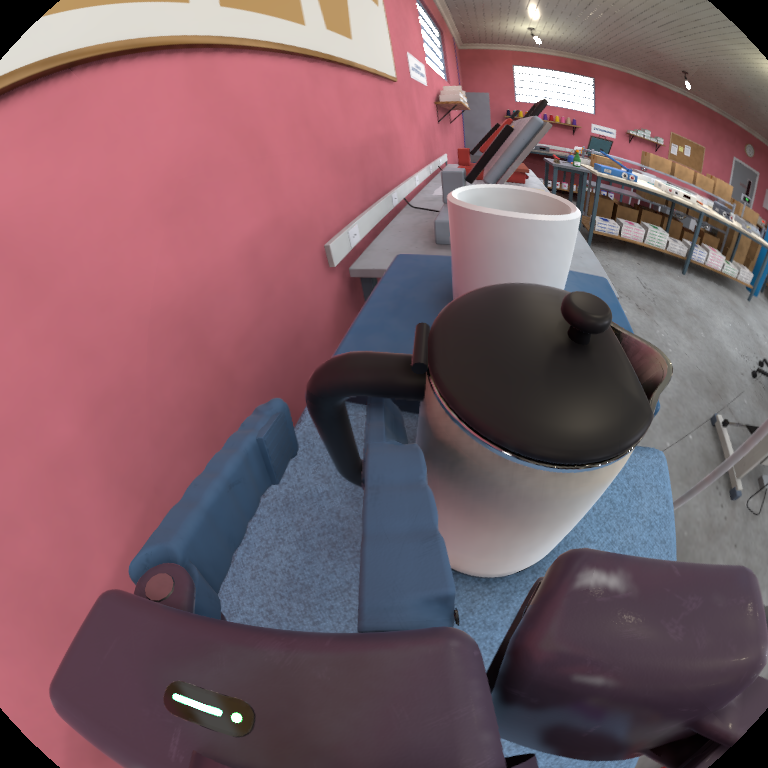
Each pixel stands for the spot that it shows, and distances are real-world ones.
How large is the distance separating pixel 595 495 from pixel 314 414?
158 millimetres

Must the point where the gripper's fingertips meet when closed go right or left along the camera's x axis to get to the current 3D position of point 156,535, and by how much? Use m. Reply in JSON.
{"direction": "left", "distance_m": 0.069}

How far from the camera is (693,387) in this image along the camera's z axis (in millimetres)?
1213

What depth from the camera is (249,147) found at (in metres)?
0.405

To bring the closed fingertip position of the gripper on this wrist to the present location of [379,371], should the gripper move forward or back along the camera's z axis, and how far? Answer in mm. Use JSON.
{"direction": "back", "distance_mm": 47}

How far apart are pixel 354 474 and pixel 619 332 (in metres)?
0.216

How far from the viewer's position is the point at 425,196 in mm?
1336

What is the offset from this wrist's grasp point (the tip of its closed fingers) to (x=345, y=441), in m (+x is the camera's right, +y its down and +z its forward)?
(-0.017, 0.020, 0.008)

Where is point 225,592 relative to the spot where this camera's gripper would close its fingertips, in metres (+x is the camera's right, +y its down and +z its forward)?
(-0.155, 0.197, 0.039)

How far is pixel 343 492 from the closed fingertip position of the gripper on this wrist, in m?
0.148

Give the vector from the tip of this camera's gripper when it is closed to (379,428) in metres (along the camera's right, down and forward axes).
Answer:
(0.007, 0.001, -0.058)

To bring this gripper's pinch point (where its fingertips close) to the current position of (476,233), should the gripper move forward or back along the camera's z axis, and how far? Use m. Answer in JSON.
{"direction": "forward", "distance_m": 0.099}

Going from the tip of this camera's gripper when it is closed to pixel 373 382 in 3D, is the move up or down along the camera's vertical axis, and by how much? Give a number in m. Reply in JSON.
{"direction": "up", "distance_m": 0.020}

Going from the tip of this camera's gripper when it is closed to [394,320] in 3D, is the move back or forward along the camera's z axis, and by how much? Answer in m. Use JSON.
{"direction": "forward", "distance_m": 0.228}

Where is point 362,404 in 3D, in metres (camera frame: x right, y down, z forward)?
(-0.028, 0.027, 0.393)

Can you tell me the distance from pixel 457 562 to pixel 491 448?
15.2 cm

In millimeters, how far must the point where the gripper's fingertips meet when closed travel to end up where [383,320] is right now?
256

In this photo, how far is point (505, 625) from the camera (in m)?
0.188

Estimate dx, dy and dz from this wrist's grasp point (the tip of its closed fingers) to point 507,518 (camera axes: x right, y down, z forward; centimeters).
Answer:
(6.8, 4.5, -6.6)

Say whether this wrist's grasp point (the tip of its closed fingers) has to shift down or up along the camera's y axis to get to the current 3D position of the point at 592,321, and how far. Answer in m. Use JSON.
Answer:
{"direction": "up", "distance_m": 0.044}
